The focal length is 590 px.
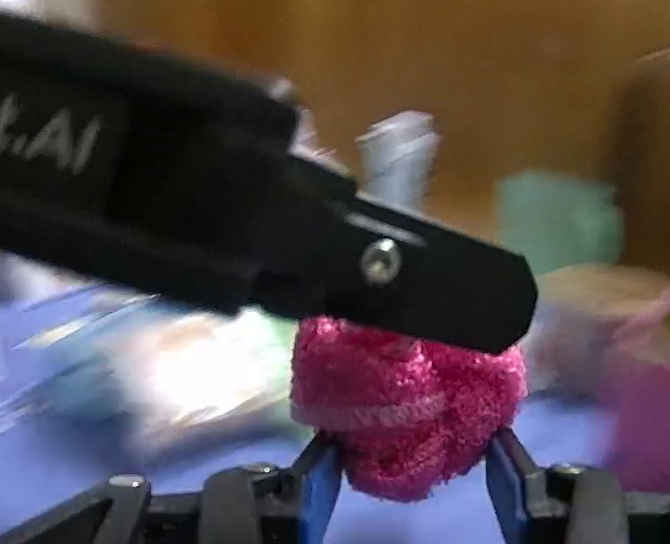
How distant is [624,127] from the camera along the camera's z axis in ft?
1.49

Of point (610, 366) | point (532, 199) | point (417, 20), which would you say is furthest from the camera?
point (417, 20)

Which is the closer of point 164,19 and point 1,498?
point 1,498

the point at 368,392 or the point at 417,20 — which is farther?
the point at 417,20

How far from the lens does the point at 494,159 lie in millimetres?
533

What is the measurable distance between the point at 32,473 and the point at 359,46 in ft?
1.61

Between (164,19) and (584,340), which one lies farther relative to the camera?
(164,19)

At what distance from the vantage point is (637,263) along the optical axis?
451 mm

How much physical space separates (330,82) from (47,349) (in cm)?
40.3

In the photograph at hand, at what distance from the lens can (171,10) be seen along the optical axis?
66.8cm

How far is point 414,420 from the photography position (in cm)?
11.3

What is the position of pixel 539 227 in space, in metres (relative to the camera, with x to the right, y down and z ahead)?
(0.150, -0.034, 0.420)

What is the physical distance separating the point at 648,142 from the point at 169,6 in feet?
1.85

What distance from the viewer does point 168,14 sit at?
2.199 ft

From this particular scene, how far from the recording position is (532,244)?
425 mm

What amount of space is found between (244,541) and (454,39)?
20.77 inches

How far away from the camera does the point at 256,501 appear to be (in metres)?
0.09

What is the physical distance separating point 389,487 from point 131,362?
0.710 ft

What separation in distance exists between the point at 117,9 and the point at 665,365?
77.2 cm

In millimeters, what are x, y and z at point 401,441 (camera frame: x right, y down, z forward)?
(13, 34, 116)

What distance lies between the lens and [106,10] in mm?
717

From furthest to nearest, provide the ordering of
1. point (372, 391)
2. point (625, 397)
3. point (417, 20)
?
point (417, 20) > point (625, 397) > point (372, 391)

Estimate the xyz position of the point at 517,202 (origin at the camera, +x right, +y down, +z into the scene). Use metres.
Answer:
(0.136, -0.053, 0.432)
